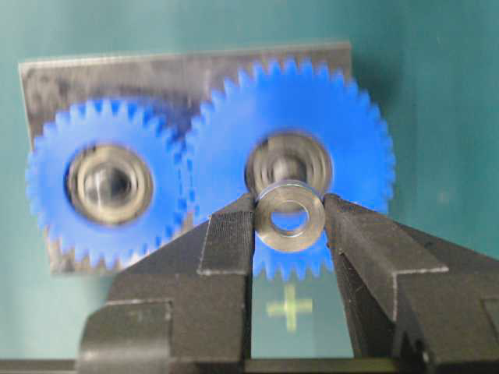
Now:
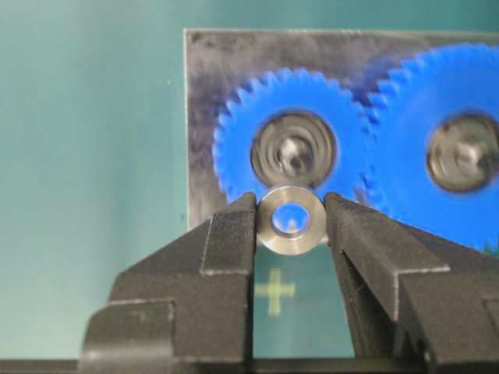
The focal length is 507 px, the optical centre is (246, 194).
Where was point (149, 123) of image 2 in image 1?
[13, 158]
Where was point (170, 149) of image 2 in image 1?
hidden
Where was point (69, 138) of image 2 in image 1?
out of view
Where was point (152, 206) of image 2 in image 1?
[27, 239]
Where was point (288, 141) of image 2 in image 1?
[97, 173]
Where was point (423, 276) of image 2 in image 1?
on the gripper
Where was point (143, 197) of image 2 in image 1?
[16, 231]
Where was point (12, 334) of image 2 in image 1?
out of view
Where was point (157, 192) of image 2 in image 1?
[30, 225]
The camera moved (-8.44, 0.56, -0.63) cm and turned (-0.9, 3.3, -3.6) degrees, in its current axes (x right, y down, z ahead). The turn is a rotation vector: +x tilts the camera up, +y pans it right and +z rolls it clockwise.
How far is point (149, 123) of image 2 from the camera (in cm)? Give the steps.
Same point in image 1: (13, 158)
Lens distortion: small
With the camera's turn undone = (13, 158) rotated by (0.9, -3.3, 3.6) degrees = (-21, 133)
Disparity in x = -21 − 149 = -170 px
Pixels from centre = -21 − 246 = -267 px
Depth = (focal length × move right − pixels from centre × move ahead) / disparity = (507 × (-8.44) − (-267) × (-0.63)) / (-170) = (-4279.08 − 168.21) / (-170) = -4447.29 / (-170) = 26.2 cm
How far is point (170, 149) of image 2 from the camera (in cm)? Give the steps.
Same point in image 1: hidden, so can't triangulate
Estimated depth ≈ 26.6 cm
